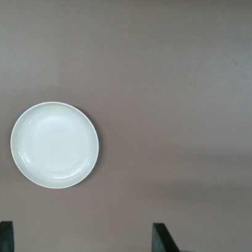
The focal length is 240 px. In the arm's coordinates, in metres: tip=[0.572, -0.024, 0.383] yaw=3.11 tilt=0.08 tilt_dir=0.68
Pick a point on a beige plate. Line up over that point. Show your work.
Beige plate: at (54, 145)
Where the gripper would land: (105, 139)
Gap right in the image ≈ -0.117 m
Gap up in the image ≈ -0.013 m
Image right, in the arm's axes = (cos(yaw), sin(yaw)) = (cos(3.11), sin(3.11)) = (-1.000, 0.032)
Image up, in the arm's axes = (-sin(yaw), cos(yaw)) = (-0.032, -1.000)
Move = gap right * image right + gap up * image up = -0.117 * (-1.000, 0.032) + (-0.013) * (-0.032, -1.000) = (0.117, 0.009) m
New position = tip + move = (0.572, -0.024) + (0.117, 0.009) = (0.689, -0.015) m
Distance to move = sqrt(0.117^2 + 0.009^2) = 0.117 m
Already lined up (within 0.02 m)? 0.117 >= 0.02, so no
